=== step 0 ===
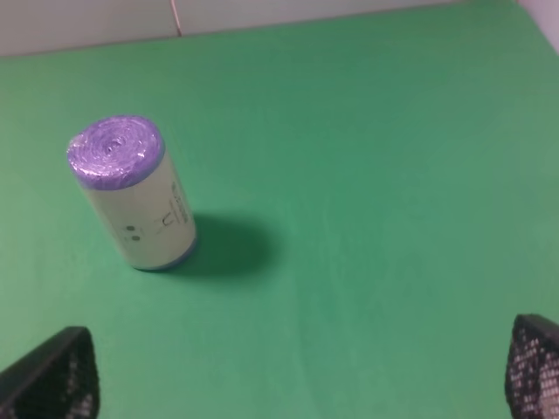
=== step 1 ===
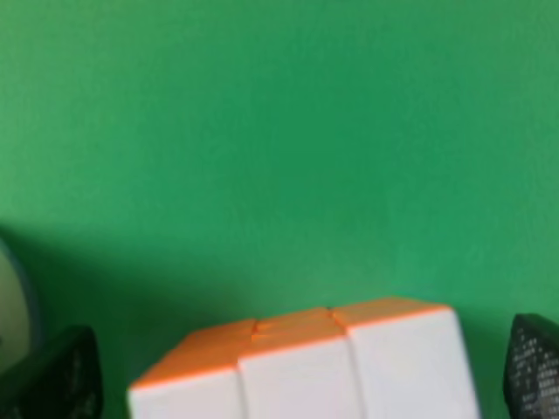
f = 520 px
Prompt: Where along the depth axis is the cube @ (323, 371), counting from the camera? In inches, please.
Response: 3.7

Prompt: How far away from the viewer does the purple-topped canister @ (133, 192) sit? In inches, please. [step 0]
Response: 14.0

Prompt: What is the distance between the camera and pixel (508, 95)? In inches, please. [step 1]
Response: 6.5

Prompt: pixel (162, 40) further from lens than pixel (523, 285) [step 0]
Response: yes

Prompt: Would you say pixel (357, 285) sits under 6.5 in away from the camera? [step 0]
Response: no

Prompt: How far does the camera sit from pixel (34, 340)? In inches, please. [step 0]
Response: 15.7

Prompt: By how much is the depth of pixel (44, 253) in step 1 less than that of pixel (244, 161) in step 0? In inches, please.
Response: 13.9

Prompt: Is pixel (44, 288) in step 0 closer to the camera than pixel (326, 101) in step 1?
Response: no

